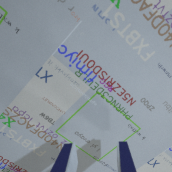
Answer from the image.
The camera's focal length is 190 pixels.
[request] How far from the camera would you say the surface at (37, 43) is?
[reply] Approximately 11 cm.
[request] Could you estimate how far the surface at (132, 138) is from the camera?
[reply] Approximately 13 cm.
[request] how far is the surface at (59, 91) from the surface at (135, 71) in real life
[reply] Approximately 5 cm.
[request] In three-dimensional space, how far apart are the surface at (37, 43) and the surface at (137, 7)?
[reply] Approximately 5 cm.
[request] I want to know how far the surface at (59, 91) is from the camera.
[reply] Approximately 12 cm.
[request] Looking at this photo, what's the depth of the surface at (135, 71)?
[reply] Approximately 11 cm.
